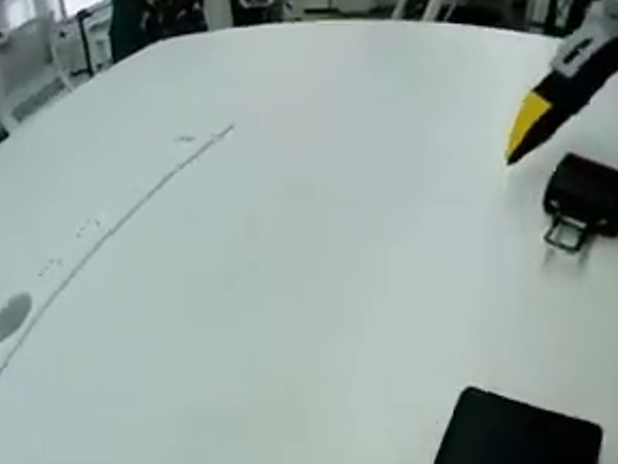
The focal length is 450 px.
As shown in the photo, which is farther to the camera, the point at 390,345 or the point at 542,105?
the point at 542,105

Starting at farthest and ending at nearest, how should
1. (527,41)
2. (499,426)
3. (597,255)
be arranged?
1. (527,41)
2. (597,255)
3. (499,426)

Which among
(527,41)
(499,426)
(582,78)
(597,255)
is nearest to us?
(499,426)

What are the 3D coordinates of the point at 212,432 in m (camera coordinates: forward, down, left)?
(0.172, 0.078, 0.044)

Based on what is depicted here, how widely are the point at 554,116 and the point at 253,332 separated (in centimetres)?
21.6

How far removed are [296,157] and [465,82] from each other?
0.209 m

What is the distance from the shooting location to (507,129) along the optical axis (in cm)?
33.4

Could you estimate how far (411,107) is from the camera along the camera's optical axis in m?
0.386

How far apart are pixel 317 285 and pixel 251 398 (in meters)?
0.068

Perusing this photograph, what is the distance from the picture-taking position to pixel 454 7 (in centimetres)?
194.9

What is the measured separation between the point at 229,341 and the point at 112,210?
193 mm

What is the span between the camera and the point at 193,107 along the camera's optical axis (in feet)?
1.606

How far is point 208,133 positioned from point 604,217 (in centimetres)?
33.9

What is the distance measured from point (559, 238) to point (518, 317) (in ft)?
0.210

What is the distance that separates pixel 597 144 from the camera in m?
0.303

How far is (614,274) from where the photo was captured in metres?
0.192

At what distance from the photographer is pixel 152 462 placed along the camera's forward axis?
0.546ft

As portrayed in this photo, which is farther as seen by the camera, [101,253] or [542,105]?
[101,253]

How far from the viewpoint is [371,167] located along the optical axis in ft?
1.018

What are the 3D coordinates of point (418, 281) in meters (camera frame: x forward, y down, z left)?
(0.216, 0.024, -0.053)

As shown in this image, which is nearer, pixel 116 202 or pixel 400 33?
pixel 116 202

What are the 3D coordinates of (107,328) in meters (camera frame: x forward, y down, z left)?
(0.236, 0.046, 0.117)

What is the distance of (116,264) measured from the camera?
0.924 feet
